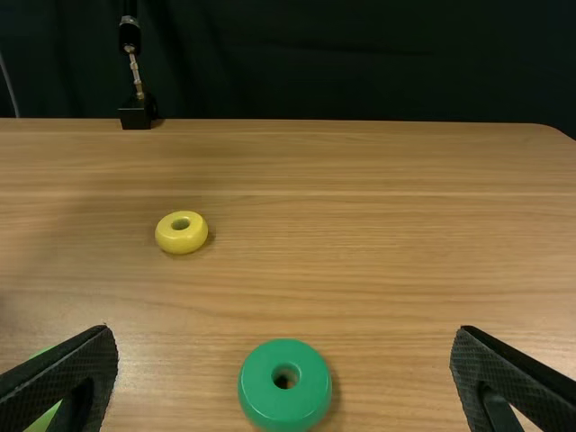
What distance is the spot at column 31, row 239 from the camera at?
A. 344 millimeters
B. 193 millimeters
A.
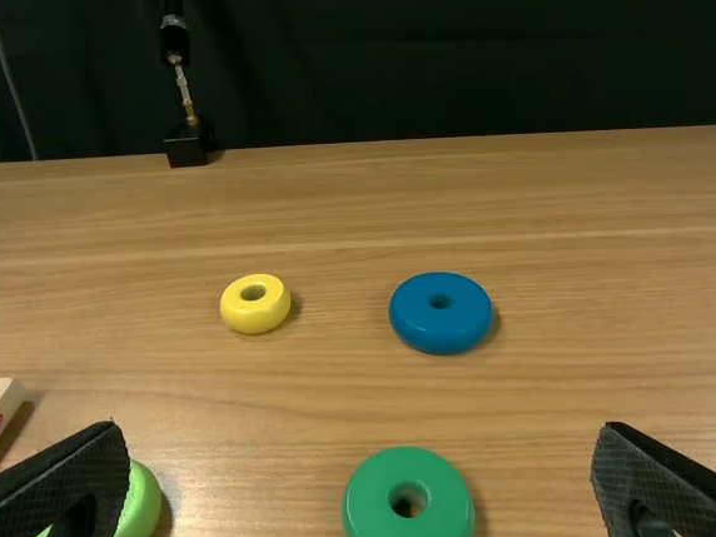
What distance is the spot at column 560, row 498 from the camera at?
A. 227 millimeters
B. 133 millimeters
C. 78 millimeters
A.
